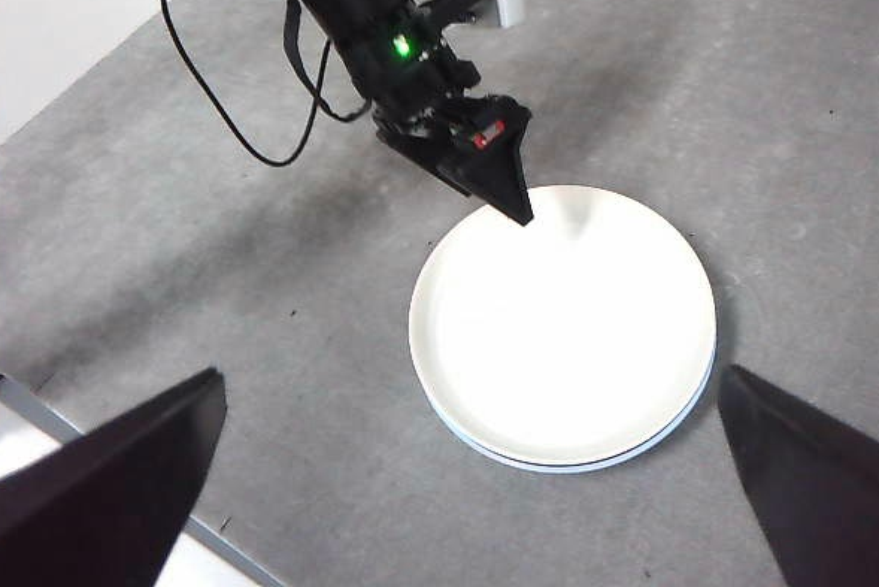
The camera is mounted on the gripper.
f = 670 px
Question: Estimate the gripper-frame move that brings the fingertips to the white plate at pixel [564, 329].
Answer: Right: 6.6 centimetres; down: 16.8 centimetres; forward: 31.2 centimetres.

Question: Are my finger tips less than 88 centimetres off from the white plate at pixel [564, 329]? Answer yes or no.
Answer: Yes.

